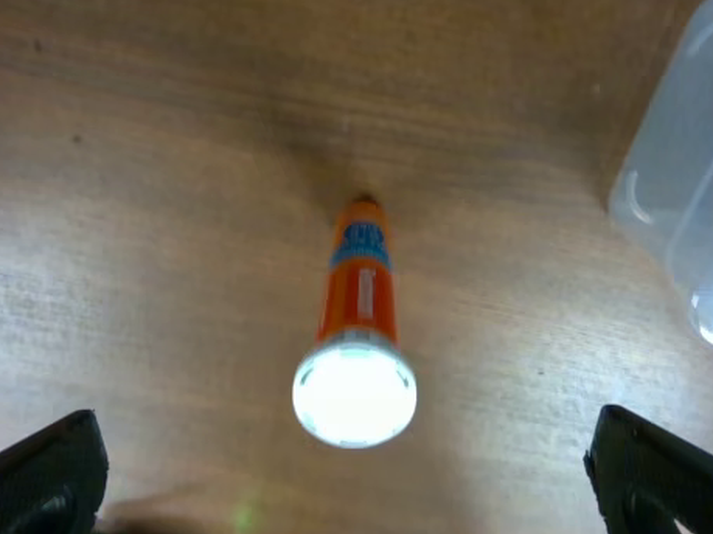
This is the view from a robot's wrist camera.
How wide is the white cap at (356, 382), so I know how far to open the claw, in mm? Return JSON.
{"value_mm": 33}

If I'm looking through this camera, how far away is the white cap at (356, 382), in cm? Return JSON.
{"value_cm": 13.7}

